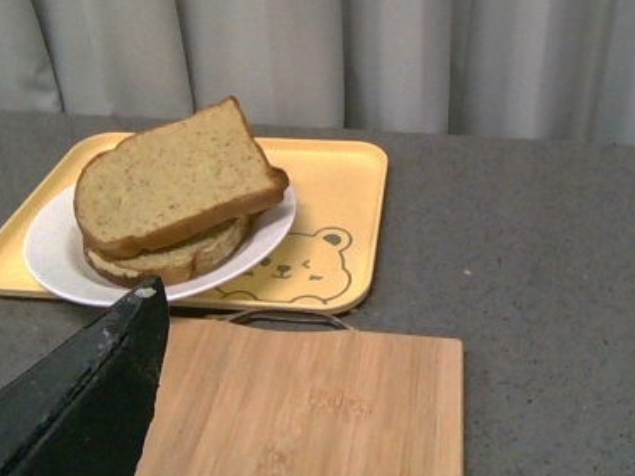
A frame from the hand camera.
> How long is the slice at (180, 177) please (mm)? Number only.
138
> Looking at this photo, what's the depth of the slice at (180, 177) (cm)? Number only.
49.2
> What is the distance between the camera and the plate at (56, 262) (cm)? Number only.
49.5
